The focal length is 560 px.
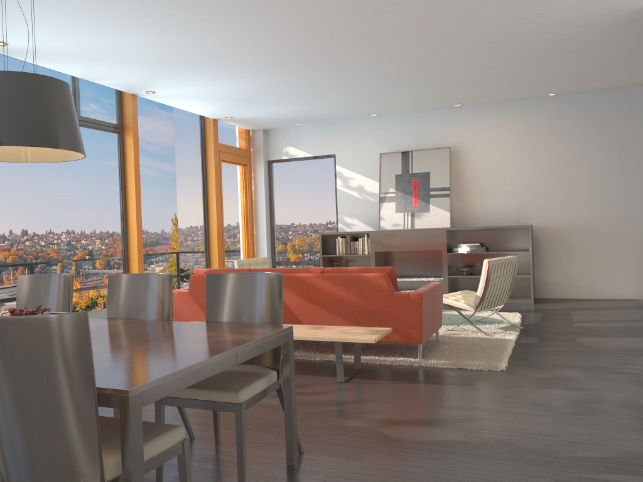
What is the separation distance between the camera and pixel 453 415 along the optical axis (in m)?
3.48

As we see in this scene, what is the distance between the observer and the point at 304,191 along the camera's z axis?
1041 centimetres

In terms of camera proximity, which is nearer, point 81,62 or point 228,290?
point 228,290

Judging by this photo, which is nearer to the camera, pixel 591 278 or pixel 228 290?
pixel 228 290

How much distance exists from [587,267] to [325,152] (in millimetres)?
4754

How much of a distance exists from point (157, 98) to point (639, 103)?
701cm

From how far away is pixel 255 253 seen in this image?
1066 cm

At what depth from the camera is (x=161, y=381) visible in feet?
6.10

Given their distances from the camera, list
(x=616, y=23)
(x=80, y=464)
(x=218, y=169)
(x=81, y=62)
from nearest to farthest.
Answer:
(x=80, y=464) < (x=616, y=23) < (x=81, y=62) < (x=218, y=169)

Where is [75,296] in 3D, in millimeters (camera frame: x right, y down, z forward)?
(-3014, 741, 6828)

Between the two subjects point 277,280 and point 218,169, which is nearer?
point 277,280

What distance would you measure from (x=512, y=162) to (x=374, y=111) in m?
2.37

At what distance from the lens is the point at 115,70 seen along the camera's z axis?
21.3 feet

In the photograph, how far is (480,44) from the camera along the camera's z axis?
604 centimetres

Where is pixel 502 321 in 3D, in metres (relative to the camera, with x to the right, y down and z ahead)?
(2.14, 1.00, 6.57)

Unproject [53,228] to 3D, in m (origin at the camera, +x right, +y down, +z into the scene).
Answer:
(-3.16, -0.09, 6.55)

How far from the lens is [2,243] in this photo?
5944 mm

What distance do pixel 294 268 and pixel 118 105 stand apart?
407 centimetres

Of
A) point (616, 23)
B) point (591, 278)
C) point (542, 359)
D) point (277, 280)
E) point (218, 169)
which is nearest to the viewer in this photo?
point (277, 280)

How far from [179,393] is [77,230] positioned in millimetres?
4954

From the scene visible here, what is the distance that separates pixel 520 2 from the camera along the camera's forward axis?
194 inches

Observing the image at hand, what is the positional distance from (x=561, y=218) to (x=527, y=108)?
1.81m

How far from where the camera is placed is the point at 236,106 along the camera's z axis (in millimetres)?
8527
